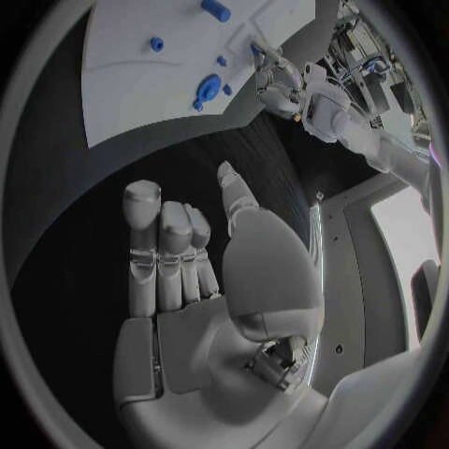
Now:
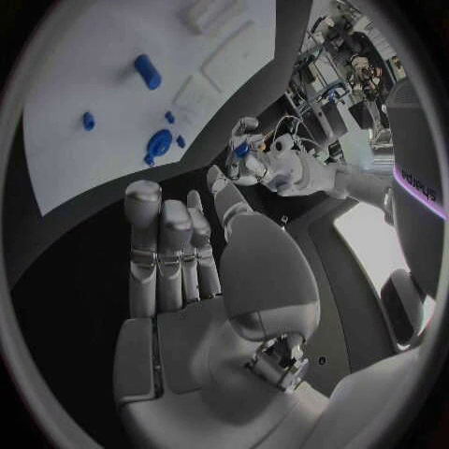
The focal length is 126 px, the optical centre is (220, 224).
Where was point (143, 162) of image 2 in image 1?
[192, 106]
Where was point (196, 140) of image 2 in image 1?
[241, 91]
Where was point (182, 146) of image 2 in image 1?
[228, 94]
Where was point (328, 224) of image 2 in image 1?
[365, 209]
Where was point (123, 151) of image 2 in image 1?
[176, 89]
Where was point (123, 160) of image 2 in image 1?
[174, 99]
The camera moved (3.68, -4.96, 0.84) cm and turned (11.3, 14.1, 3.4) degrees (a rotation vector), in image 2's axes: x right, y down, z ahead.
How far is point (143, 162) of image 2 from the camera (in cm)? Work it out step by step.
Match in image 1: (192, 106)
Lens distortion: too large to triangulate
Depth by eye ≈ 24.2 cm
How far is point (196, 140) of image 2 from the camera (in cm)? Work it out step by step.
Match in image 1: (241, 91)
Lens distortion: too large to triangulate
Depth by eye ≈ 38.0 cm
